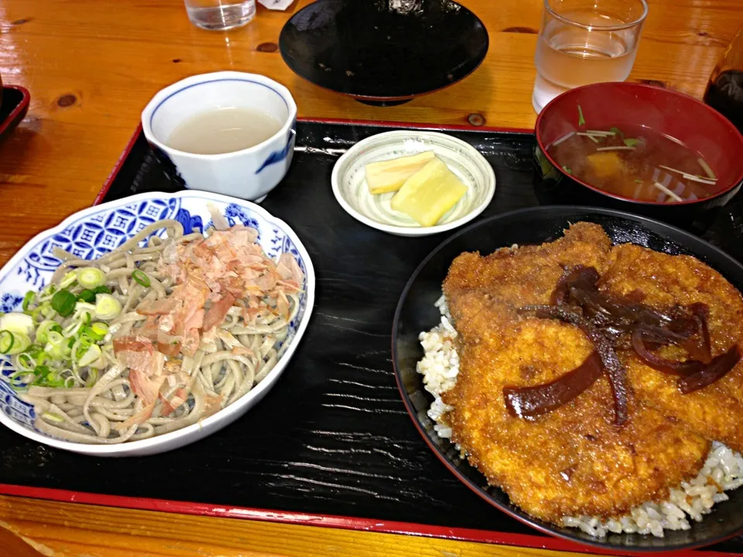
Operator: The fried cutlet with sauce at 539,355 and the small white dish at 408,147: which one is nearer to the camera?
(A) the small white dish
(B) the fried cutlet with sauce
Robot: (B) the fried cutlet with sauce
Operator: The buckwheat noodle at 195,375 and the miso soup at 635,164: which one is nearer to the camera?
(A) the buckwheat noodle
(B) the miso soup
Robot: (A) the buckwheat noodle
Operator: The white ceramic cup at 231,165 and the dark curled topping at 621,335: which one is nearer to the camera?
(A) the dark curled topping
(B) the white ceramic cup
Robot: (A) the dark curled topping
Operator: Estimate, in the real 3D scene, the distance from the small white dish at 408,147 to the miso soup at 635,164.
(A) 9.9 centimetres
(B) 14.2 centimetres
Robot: (B) 14.2 centimetres
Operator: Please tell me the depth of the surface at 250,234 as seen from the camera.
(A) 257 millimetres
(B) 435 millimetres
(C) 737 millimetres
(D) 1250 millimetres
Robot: (B) 435 millimetres
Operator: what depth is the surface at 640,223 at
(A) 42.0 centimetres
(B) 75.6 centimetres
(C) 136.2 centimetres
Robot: (A) 42.0 centimetres
